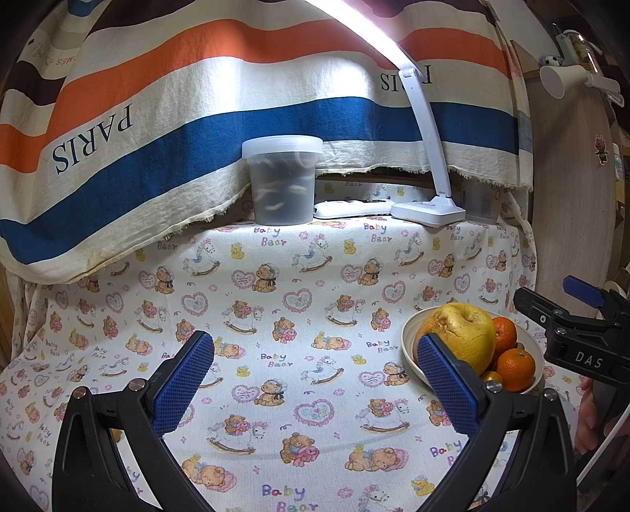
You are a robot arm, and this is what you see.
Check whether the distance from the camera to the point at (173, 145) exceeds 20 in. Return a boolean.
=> False
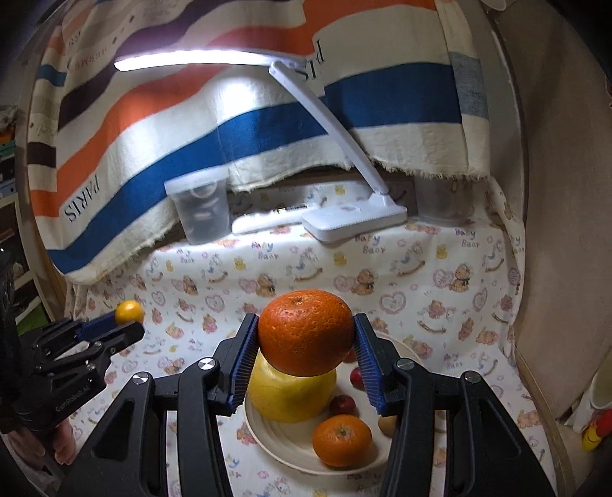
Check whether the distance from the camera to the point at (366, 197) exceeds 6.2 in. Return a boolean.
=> True
